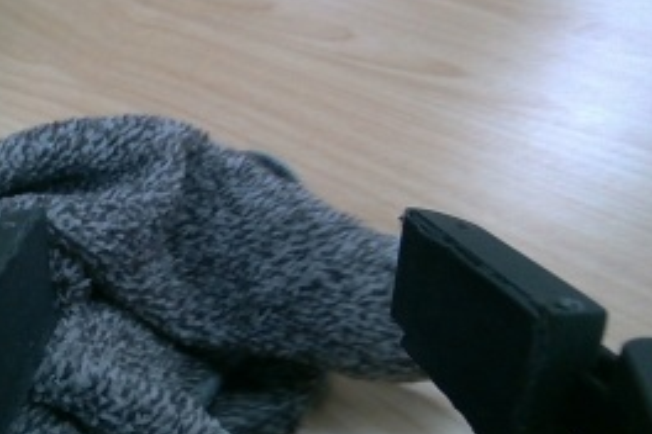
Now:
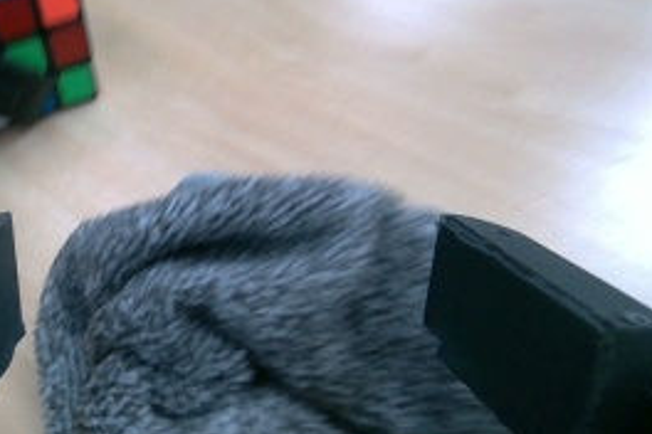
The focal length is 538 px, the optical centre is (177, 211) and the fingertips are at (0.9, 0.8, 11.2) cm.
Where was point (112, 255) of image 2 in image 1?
out of view
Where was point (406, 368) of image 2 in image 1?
[215, 285]
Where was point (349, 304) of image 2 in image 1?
[170, 230]
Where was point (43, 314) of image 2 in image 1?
out of view
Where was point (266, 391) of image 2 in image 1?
[102, 306]
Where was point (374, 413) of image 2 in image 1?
[193, 326]
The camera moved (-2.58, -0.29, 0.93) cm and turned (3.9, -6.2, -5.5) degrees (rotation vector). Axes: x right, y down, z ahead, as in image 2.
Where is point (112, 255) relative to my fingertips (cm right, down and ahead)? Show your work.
In image 1: out of view, so can't triangulate
Depth: about 13.6 cm
Right of the camera = (x - centre x) * depth / focal length = (112 - 177) * 13.6 / 538 = -1.6 cm
Down from the camera = (y - centre y) * depth / focal length = (255 - 211) * 13.6 / 538 = 1.1 cm
From the fingertips = (right, down, depth) - fingertips = (-1.6, 1.1, 13.6) - (0.9, 0.8, 11.2) = (-2.5, 0.3, 2.4) cm
If I closed now, would that point be between the fingertips? no
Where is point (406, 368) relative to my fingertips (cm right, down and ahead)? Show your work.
In image 1: (215, 285)
Lens distortion: small
With the camera's turn undone = (215, 285) rotated by (-3.9, 6.2, 5.5) degrees = (266, 330)
Disparity in x = 266 - 406 = -140 px
Pixels from centre = 266 - 177 = 89 px
Depth = (focal length * move right - pixels from centre * move ahead) / disparity = (538 * (-2.58) - 89 * 0.93) / (-140) = (-1388.04 - 82.77) / (-140) = -1470.81 / (-140) = 10.5 cm
Right of the camera = (x - centre x) * depth / focal length = (406 - 177) * 10.5 / 538 = 4.5 cm
Down from the camera = (y - centre y) * depth / focal length = (368 - 211) * 10.5 / 538 = 3.1 cm
From the fingertips = (right, down, depth) - fingertips = (4.5, 3.1, 10.5) - (0.9, 0.8, 11.2) = (3.6, 2.3, -0.7) cm
If I closed now, would that point be between the fingertips? no
